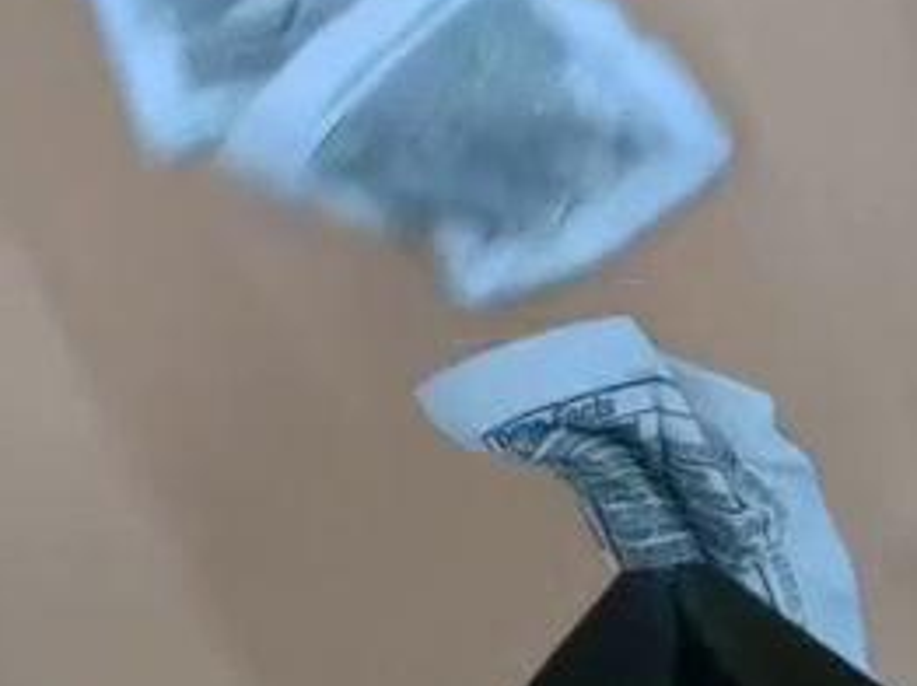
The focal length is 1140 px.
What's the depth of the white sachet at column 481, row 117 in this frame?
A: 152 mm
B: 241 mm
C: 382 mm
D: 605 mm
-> A
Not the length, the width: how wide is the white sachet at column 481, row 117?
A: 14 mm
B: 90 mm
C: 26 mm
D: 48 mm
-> D
